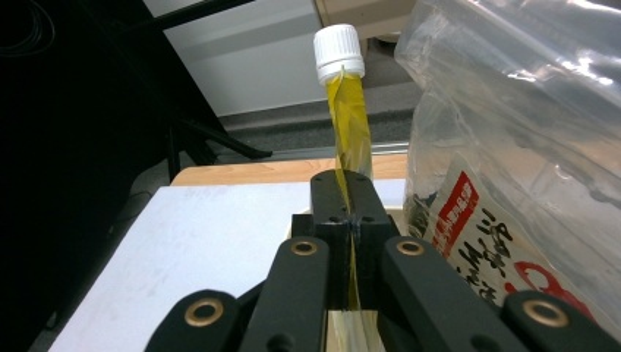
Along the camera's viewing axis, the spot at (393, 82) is 156.5 cm out.
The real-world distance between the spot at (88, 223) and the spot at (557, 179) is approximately 159.4 cm.
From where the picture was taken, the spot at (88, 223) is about 132.2 cm away.
